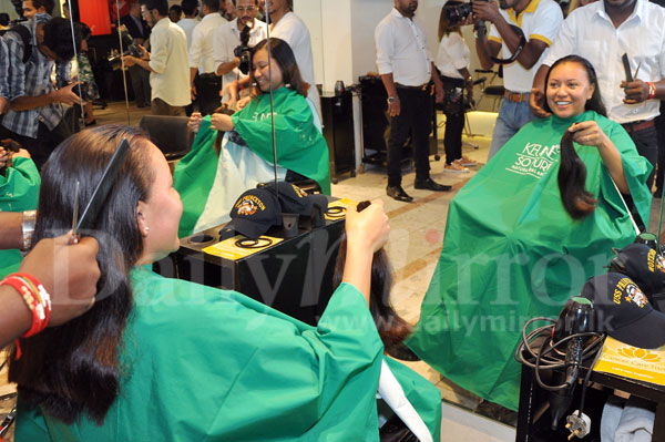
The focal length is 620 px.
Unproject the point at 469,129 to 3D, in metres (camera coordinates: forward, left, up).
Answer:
(2.69, -0.59, 0.40)

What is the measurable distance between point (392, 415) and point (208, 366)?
1.79 ft

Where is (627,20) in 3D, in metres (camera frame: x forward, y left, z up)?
(2.09, -0.99, 0.68)

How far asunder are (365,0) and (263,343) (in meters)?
2.11

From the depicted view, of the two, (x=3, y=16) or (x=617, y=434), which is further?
(x=3, y=16)

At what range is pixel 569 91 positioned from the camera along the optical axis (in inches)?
87.4

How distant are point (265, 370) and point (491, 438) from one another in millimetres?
1291

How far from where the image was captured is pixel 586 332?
4.56 feet

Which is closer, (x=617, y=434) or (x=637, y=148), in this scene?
(x=617, y=434)

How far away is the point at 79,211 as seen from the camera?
38.8 inches

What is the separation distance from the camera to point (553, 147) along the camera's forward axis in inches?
91.4

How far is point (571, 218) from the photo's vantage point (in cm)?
211

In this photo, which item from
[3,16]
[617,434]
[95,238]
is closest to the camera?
[95,238]

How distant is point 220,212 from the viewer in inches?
112

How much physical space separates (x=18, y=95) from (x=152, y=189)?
211 centimetres

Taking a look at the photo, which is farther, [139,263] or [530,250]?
[530,250]

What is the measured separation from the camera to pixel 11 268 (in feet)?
8.05

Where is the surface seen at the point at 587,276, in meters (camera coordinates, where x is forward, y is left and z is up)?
(2.08, -0.86, -0.19)

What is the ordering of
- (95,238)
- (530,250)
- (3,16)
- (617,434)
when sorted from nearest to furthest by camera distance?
1. (95,238)
2. (617,434)
3. (530,250)
4. (3,16)

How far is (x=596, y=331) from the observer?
141cm

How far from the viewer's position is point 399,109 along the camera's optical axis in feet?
9.71

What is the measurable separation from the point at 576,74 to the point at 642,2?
295mm

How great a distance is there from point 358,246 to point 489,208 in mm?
1151
